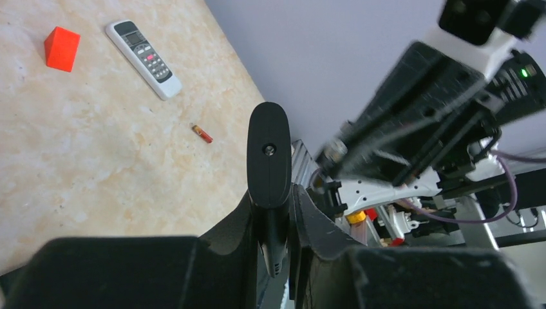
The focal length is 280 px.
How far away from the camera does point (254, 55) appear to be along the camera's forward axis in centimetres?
79.2

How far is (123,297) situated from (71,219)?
0.339 meters

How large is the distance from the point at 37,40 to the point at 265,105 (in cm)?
38.3

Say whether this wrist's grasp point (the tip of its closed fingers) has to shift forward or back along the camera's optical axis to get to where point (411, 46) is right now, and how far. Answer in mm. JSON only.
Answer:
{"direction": "forward", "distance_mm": 59}

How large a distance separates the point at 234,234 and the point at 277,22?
74.6 cm

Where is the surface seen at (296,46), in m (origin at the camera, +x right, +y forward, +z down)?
(0.051, 0.750, -0.293)

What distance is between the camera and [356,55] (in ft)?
2.368

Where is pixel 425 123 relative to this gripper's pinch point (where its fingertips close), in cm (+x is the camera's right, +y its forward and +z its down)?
(10.1, 4.0, -4.1)

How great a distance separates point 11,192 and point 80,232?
0.072m

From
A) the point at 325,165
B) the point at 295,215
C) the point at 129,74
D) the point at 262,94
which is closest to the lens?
the point at 295,215

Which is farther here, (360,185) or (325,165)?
(360,185)

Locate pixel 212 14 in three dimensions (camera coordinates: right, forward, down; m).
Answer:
(-0.166, 0.709, -0.359)

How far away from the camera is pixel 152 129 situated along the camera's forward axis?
42.7cm

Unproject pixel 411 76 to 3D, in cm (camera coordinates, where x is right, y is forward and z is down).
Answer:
(9.7, 20.0, -5.7)

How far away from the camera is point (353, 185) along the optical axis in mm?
560

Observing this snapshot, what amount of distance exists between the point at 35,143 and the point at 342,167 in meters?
0.321

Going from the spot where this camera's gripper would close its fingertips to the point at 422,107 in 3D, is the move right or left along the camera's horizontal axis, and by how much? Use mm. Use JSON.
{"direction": "right", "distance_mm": 99}

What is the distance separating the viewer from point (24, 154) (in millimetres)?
281

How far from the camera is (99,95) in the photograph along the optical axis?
37.2cm

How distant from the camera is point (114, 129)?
375mm

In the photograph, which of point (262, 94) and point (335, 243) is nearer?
point (335, 243)

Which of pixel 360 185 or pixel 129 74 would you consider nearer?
pixel 129 74

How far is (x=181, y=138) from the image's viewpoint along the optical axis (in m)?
0.473

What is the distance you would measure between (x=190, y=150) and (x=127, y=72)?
0.155 metres

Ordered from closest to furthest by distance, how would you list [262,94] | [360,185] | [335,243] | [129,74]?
[335,243] → [129,74] → [360,185] → [262,94]

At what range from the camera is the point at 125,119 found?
39.3 cm

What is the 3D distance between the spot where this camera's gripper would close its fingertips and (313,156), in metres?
0.788
